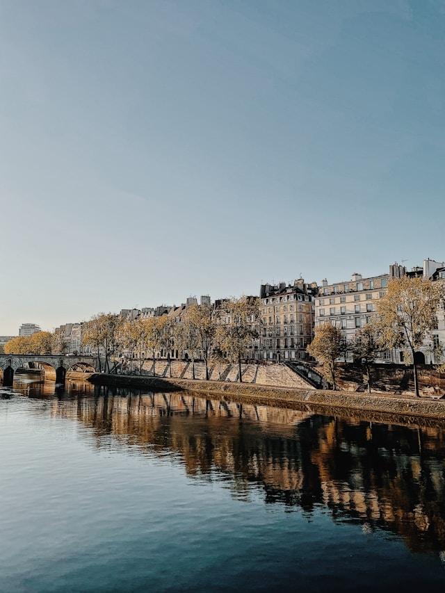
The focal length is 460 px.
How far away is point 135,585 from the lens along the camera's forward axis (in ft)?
57.1

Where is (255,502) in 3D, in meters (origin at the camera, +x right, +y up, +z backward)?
(1.91, -11.93, -26.69)

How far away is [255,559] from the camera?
19625 millimetres

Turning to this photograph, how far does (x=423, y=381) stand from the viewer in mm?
68625

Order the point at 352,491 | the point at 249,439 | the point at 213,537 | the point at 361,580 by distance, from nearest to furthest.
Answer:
the point at 361,580
the point at 213,537
the point at 352,491
the point at 249,439

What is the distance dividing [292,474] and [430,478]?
30.5 feet

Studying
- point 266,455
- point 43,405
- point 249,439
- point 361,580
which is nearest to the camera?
point 361,580

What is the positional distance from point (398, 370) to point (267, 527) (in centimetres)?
5637

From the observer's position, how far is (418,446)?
41.6 meters

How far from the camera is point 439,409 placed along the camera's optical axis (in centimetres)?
5525

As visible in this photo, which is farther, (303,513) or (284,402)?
(284,402)

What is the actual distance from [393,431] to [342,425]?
640cm

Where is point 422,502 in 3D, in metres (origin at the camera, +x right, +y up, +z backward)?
(11.43, -11.81, -26.33)

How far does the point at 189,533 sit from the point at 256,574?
16.3ft

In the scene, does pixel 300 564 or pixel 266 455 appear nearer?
pixel 300 564

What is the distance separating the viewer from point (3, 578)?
18.0 m

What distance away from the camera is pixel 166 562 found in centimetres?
1930

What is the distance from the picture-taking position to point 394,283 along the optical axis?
219 feet

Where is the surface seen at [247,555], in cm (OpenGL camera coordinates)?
(107, -1124, -1995)

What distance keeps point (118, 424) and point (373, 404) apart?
110ft

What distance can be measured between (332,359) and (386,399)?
16.0m

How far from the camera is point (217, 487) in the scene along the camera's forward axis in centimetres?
2936

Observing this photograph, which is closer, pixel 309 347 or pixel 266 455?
pixel 266 455
